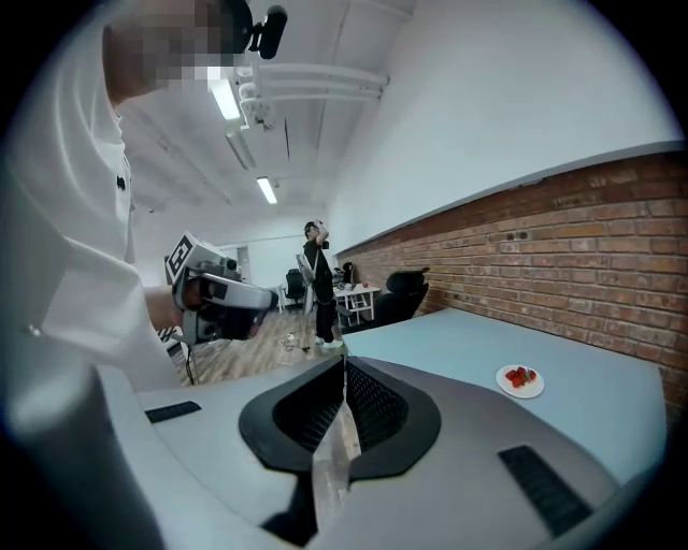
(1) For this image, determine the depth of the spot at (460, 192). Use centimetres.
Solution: Seen from the camera, the spot at (460, 192) lies at a depth of 69.3 centimetres.
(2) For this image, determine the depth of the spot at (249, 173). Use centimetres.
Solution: Seen from the camera, the spot at (249, 173) lies at a depth of 289.9 centimetres.
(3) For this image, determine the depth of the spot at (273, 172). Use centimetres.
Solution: Seen from the camera, the spot at (273, 172) lies at a depth of 288.6 centimetres.
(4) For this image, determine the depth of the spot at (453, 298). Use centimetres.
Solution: Seen from the camera, the spot at (453, 298) lies at a depth of 100.0 centimetres.
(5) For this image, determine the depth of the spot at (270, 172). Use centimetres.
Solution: Seen from the camera, the spot at (270, 172) lies at a depth of 286.0 centimetres.
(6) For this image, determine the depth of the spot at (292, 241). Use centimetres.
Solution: Seen from the camera, the spot at (292, 241) lies at a depth of 461.2 centimetres.
